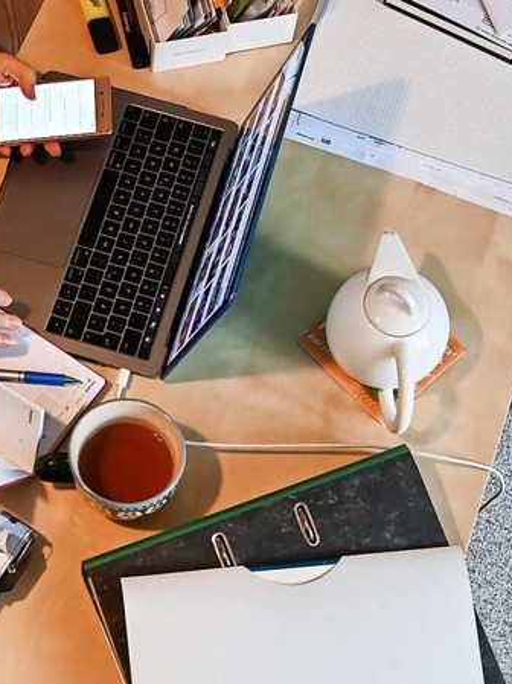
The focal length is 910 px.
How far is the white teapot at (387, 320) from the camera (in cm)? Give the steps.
Endpoints: (385, 231), (403, 434)
Real size ≈ 18.9 cm
Apparent size = √((403 - 385)² + (434 - 231)²) = 204 px
Distance = focal length × real size / apparent size = 910 × 18.9 / 204 = 84.3 cm
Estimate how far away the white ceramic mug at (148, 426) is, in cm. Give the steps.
Endpoints: (126, 398), (126, 520)
Real size ≈ 11.1 cm
Apparent size = 520 - 398 = 122 px
Distance = focal length × real size / apparent size = 910 × 11.1 / 122 = 82.8 cm
